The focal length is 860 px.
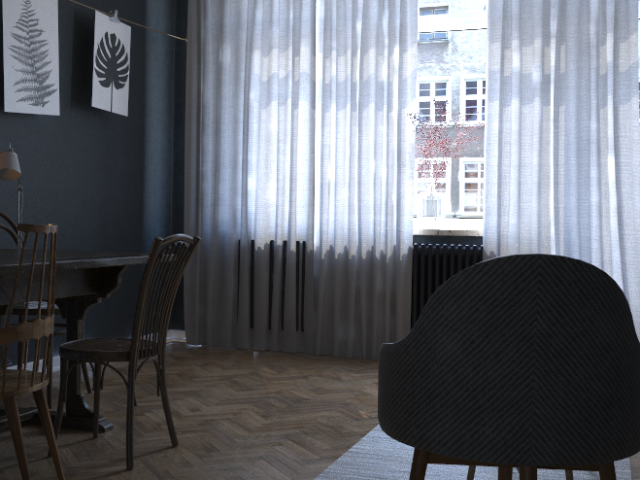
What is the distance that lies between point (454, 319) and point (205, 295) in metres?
4.19

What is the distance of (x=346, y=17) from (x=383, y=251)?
1.52m

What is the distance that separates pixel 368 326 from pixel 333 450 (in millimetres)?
2256

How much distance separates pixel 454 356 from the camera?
1905mm

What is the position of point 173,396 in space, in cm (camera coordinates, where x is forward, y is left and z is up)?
(421, 72, -77)

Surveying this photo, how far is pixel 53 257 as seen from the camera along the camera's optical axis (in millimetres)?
2589

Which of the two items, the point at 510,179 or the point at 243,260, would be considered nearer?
the point at 510,179

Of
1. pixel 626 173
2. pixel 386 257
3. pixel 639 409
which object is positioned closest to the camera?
pixel 639 409

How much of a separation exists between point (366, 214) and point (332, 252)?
341 mm

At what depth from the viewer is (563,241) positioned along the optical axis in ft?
16.7

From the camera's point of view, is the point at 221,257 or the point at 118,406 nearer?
the point at 118,406

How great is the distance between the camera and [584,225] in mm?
5051

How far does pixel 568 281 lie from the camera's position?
182cm

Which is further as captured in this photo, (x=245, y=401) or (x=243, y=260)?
(x=243, y=260)

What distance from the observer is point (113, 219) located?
5427 mm

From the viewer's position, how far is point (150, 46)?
5.81 m

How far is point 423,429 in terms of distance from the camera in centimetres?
197

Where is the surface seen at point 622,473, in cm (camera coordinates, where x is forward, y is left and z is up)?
(309, -106, -82)

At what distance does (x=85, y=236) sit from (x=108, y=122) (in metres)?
0.75

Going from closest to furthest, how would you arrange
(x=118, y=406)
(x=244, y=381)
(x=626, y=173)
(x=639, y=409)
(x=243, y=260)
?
(x=639, y=409)
(x=118, y=406)
(x=244, y=381)
(x=626, y=173)
(x=243, y=260)

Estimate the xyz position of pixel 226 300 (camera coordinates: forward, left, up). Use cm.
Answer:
(583, 63, -41)

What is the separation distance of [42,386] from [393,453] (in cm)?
137

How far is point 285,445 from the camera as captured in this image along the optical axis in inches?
132
